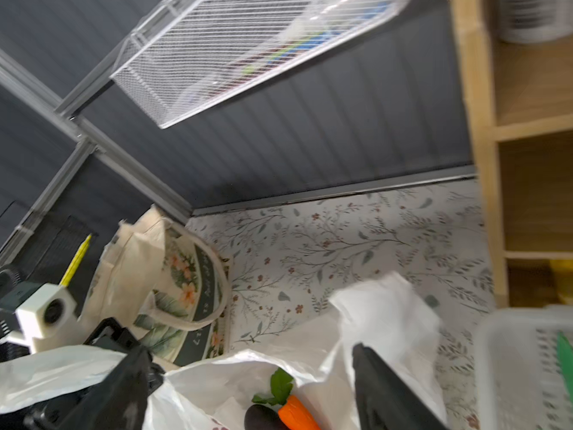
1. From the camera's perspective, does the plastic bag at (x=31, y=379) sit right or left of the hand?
Left
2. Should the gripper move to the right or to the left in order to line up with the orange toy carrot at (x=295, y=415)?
Right
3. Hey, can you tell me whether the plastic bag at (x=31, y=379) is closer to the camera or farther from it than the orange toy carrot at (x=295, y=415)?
Closer
